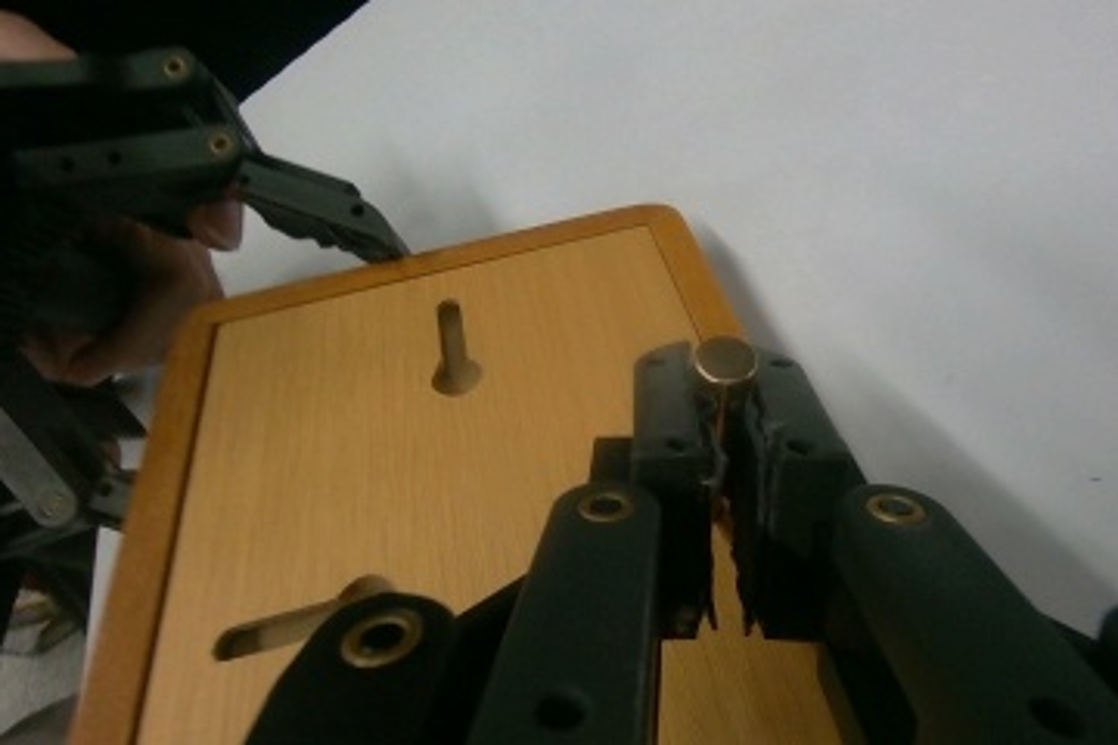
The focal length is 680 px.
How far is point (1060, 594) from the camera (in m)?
0.108
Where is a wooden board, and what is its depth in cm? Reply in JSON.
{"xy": [333, 473], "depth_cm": 12.7}
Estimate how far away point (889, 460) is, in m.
0.131
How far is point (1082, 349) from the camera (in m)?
0.125
